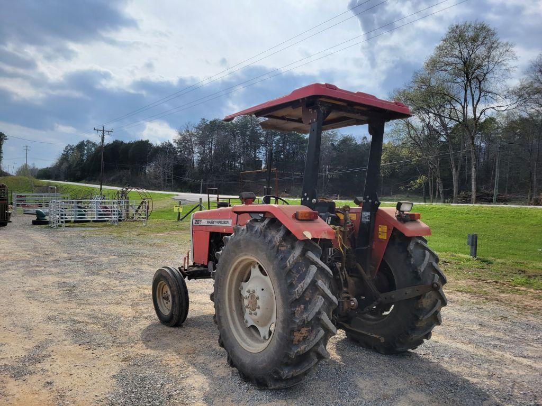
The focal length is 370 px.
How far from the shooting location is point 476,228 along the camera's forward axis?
14836 mm

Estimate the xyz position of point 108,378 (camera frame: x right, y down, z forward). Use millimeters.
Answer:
(-1454, 1577, 3277)

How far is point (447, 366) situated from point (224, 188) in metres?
12.8

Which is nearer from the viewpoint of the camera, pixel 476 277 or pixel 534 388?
pixel 534 388

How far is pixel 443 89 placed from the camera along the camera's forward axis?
3466 cm

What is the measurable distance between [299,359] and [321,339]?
0.24m

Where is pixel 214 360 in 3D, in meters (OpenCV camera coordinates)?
(-0.57, 1.58, 3.68)

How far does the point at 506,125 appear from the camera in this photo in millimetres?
42094

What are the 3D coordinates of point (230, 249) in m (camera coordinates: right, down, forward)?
(-0.37, 0.43, 3.37)

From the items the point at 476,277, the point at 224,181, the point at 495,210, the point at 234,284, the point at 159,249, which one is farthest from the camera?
the point at 224,181

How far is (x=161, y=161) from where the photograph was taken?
61.5 m

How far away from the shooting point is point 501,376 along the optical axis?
342cm

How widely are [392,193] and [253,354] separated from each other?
83.3ft

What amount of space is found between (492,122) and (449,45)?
43.6ft

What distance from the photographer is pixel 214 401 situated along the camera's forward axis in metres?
2.90

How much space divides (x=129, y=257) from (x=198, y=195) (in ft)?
94.1

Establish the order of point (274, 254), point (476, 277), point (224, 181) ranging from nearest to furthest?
point (274, 254) → point (476, 277) → point (224, 181)

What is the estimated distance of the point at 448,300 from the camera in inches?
244

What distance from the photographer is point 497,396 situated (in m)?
3.05

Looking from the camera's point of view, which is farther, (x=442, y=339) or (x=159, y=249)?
(x=159, y=249)

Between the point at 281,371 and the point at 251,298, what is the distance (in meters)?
0.72

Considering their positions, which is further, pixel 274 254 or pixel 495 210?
pixel 495 210

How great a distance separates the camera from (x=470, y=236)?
9867 mm
